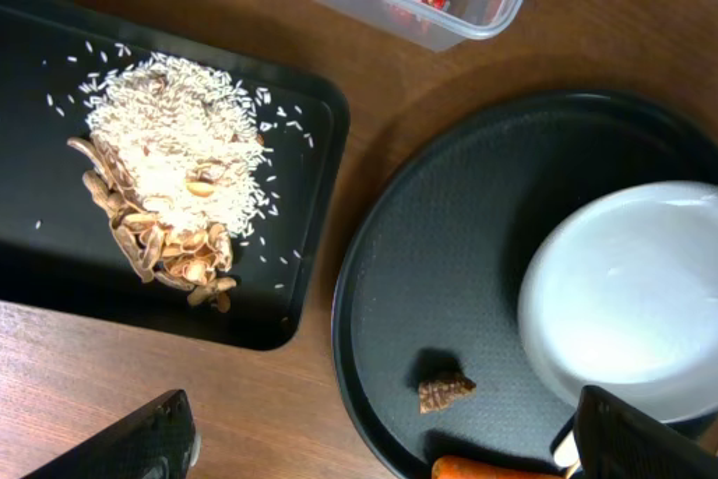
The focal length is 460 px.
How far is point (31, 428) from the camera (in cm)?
34.5
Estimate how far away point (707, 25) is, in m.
0.35
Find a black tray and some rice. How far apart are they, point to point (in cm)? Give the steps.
Black tray: pixel (53, 266), depth ~ 32.0 cm
Rice: pixel (168, 119), depth ~ 29.9 cm
Offset across the image ~ 13.4 cm
Depth offset = 32.0 - 29.9 = 2.1 cm
Straight-line distance = sqrt(offset across the image**2 + depth offset**2) = sqrt(13.4**2 + 2.1**2) = 13.6 cm
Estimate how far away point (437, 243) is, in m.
0.35
